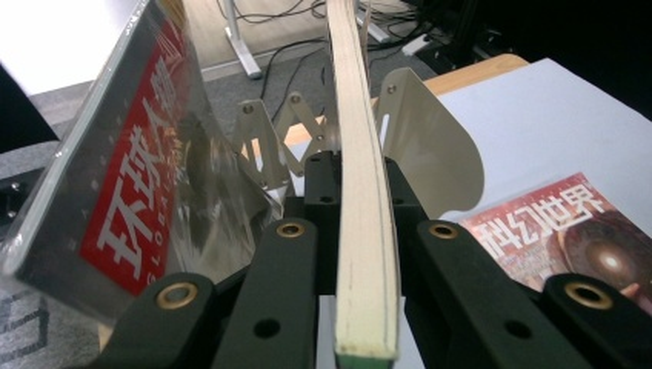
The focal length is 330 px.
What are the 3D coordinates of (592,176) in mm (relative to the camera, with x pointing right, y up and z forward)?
(365, 11, 452)

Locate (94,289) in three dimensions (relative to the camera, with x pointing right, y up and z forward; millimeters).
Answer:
(-70, -32, 101)

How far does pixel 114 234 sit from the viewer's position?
0.11m

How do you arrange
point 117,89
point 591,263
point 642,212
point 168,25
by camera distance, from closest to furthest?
point 117,89 < point 168,25 < point 591,263 < point 642,212

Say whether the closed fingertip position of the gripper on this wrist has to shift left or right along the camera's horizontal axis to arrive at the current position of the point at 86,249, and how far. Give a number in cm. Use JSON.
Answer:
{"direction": "left", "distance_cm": 8.2}

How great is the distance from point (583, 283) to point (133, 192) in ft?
0.47

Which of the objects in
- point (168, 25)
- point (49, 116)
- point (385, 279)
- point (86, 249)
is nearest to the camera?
point (385, 279)

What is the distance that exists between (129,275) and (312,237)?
0.08 m

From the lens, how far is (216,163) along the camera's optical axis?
0.868ft

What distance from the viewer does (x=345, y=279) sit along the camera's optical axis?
0.06 meters

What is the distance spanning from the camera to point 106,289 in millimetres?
106

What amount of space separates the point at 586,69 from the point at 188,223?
63.25 inches

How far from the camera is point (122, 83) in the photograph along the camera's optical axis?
0.13 metres

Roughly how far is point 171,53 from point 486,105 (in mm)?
496

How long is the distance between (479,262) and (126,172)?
0.13m

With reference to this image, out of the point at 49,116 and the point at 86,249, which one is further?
the point at 49,116

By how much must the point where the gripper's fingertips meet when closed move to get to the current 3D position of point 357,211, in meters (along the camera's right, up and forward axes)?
(-0.003, -0.004, -0.038)

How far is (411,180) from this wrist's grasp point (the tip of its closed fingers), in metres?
0.26

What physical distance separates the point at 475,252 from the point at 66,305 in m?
0.11

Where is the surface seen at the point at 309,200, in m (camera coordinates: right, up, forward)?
(-0.004, -0.004, 0.087)

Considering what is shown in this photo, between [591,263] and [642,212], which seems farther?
[642,212]

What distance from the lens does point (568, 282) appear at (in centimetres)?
6.1

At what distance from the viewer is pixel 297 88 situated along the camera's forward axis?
1.63 meters

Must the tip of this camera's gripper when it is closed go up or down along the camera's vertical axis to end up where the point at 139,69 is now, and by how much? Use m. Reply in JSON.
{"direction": "up", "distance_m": 0.054}

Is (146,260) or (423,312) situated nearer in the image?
(423,312)

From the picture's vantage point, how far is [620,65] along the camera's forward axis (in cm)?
115.8

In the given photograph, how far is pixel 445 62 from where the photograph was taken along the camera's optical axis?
1690mm
